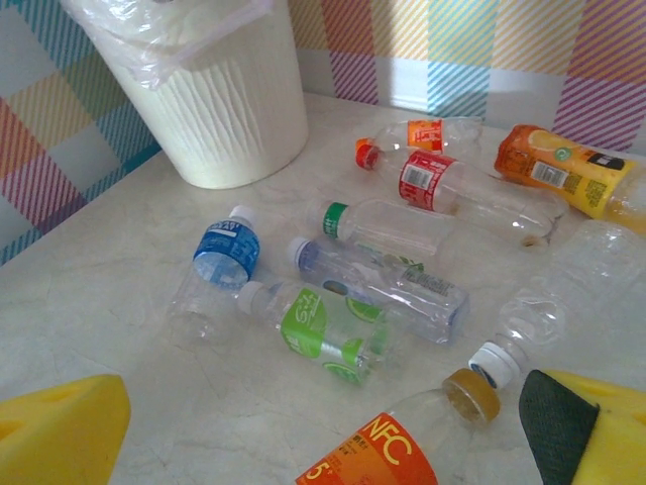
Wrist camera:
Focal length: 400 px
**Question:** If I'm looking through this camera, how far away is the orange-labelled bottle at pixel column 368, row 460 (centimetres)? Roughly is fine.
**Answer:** 25

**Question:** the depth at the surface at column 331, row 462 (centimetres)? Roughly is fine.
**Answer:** 25

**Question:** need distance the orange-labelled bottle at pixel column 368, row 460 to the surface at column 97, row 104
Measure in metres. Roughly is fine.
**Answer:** 0.67

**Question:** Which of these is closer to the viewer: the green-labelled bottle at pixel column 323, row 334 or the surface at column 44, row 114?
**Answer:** green-labelled bottle at pixel column 323, row 334

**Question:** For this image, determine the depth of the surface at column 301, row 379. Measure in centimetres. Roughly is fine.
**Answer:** 36

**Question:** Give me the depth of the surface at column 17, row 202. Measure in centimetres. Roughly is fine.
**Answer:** 60

